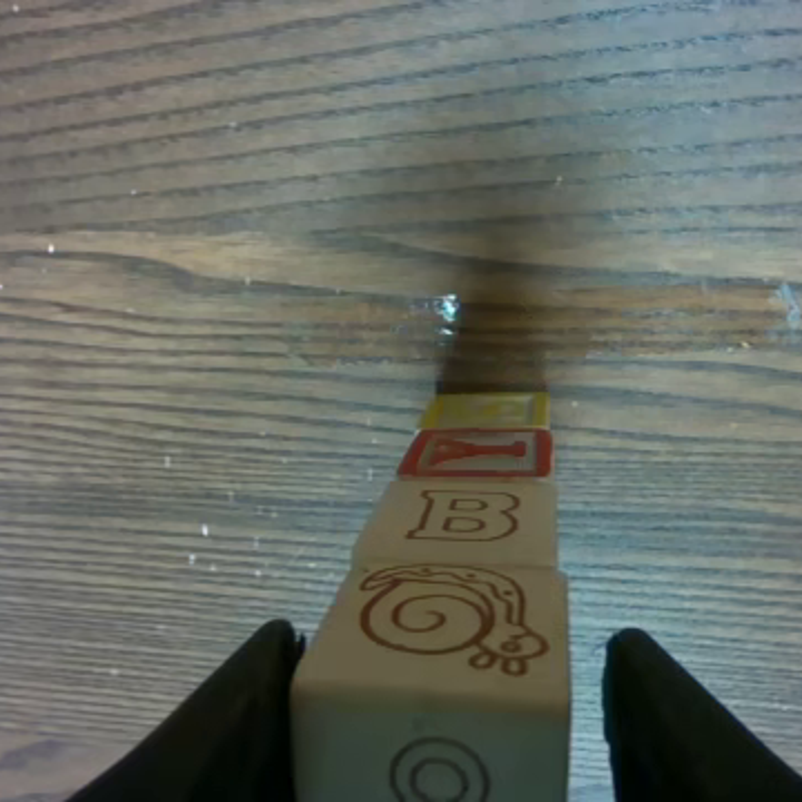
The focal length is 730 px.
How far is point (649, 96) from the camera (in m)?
0.17
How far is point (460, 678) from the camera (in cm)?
7.5
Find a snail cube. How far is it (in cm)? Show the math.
Pixel: (431, 676)
Edges: (292, 682), (569, 682)
Apparent size = 569 - 292 = 277 px
Real size ≈ 2.9 cm
Distance from the camera = focal length · real size / apparent size = 730 · 2.9 / 277 = 7.6 cm
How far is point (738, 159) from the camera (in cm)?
17.0
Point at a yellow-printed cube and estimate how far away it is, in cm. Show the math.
Pixel: (475, 411)
Edges: (426, 411), (546, 409)
Apparent size = √((546 - 426)² + (411 - 409)²) = 120 px
Real size ≈ 2.9 cm
Distance from the camera = focal length · real size / apparent size = 730 · 2.9 / 120 = 17.6 cm
